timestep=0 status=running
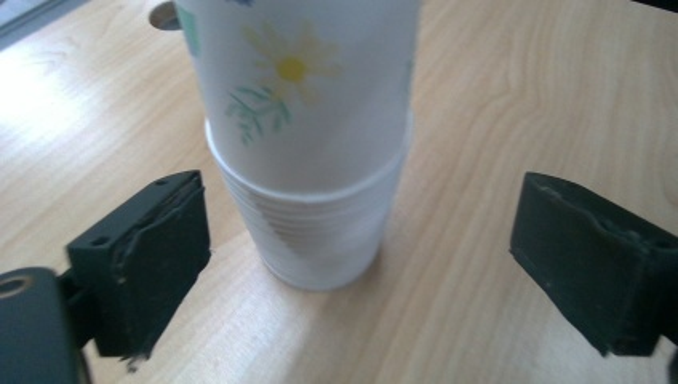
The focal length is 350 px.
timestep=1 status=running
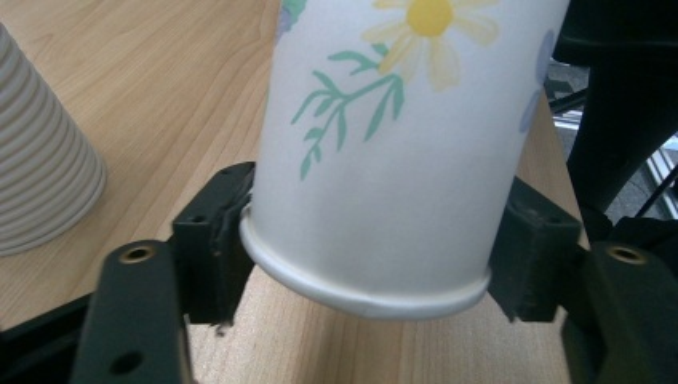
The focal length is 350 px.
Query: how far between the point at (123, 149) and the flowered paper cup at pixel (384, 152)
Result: Around 7.6 inches.
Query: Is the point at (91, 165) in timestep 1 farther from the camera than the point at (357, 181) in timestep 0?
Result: Yes.
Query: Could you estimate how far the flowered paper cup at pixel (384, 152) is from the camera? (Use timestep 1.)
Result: Around 2.4 inches.
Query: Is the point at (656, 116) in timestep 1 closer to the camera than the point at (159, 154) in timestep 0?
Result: No.
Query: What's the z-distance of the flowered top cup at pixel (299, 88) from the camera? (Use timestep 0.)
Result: Around 3.0 inches.
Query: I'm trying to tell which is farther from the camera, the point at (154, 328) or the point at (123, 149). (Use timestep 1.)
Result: The point at (123, 149).
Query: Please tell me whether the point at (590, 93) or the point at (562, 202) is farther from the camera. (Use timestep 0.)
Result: The point at (590, 93).
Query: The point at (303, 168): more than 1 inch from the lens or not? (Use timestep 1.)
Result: Yes.
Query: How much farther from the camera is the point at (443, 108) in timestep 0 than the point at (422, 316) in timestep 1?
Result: 7.5 inches.
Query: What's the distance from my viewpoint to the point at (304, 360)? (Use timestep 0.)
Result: Around 6.7 inches.
